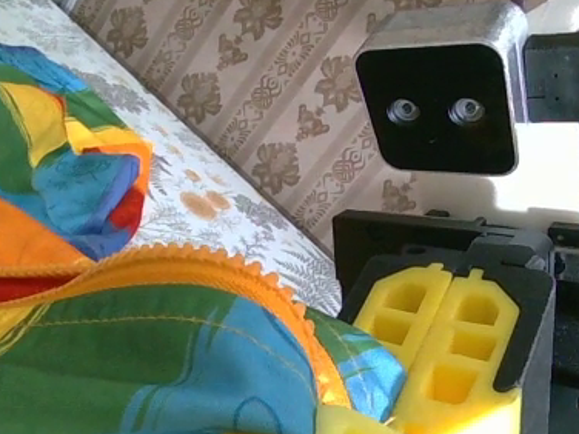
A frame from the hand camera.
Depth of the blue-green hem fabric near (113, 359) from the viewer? It's about 0.094 m away.
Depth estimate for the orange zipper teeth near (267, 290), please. Close to 0.099 m.
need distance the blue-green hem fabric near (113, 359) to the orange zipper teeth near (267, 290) They're about 0.026 m apart.
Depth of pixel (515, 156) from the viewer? 0.156 m or so.
